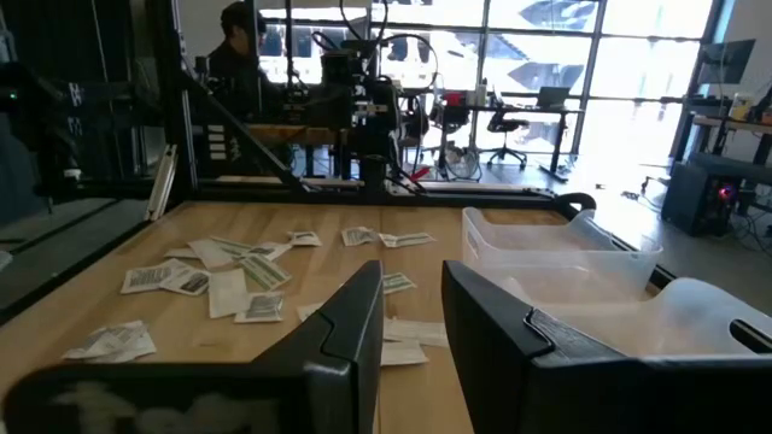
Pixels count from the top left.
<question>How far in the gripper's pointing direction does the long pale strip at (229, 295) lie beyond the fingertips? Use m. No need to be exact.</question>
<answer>~0.28 m.</answer>
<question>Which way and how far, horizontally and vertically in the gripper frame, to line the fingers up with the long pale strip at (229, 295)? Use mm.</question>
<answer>Left: 184 mm / down: 183 mm.</answer>
